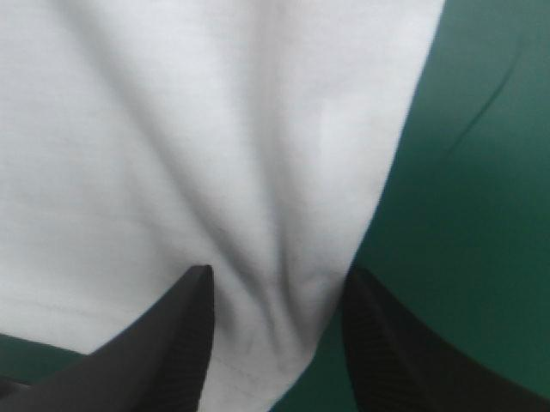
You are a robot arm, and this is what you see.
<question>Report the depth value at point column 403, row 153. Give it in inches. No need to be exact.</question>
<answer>4</answer>
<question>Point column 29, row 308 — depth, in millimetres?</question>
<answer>141</answer>
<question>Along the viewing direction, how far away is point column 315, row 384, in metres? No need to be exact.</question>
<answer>0.14</answer>
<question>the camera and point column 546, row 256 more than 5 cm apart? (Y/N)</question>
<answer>Y</answer>
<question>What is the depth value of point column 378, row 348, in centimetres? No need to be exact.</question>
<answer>9</answer>
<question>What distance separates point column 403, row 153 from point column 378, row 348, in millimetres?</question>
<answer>46</answer>
